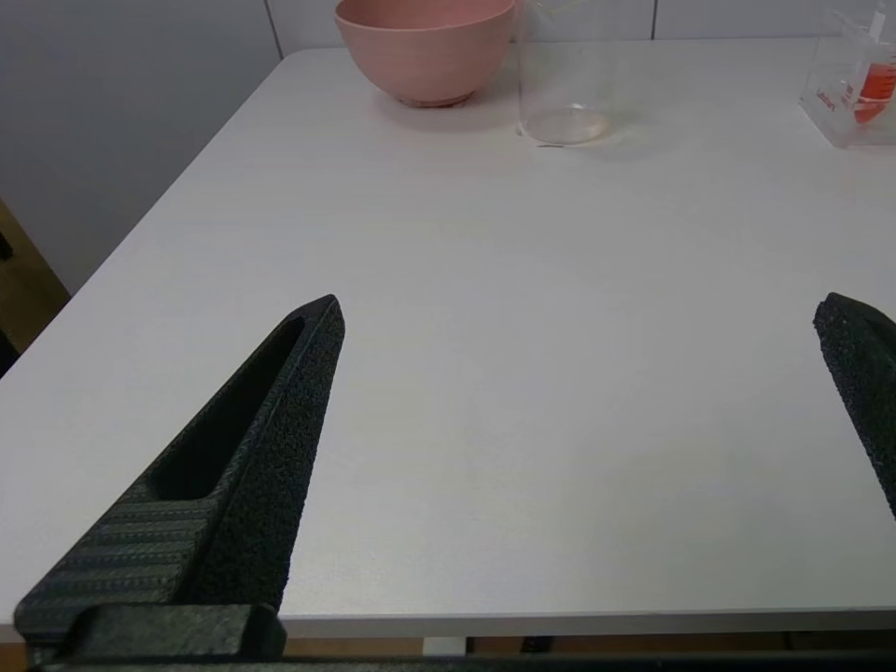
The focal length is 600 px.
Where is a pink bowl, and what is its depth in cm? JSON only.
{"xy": [427, 45], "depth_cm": 45.4}
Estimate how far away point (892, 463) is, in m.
0.095
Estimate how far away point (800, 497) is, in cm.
24.1
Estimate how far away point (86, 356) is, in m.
0.314
